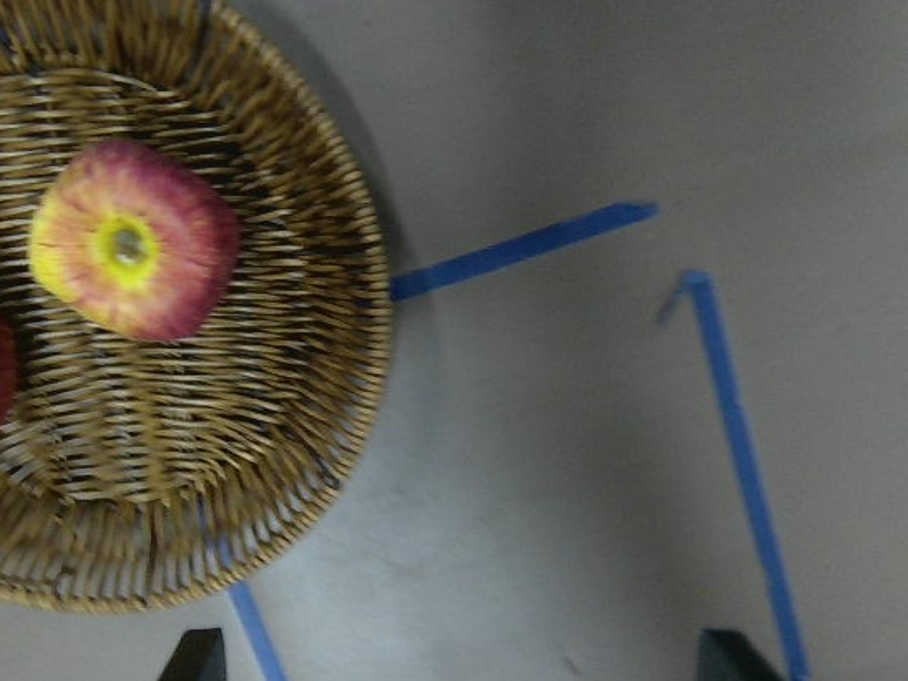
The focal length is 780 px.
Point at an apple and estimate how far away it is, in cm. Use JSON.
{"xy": [135, 240], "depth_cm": 25.7}
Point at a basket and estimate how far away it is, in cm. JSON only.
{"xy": [150, 472], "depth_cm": 34.1}
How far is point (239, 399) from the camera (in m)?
0.333
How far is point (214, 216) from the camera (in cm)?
26.1
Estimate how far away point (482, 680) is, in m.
0.377
